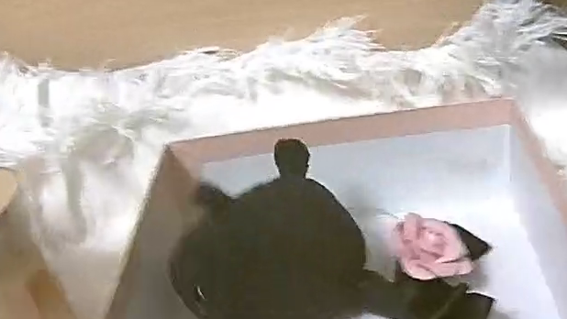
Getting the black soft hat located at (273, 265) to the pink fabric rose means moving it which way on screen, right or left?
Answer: right
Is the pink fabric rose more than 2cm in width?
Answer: yep
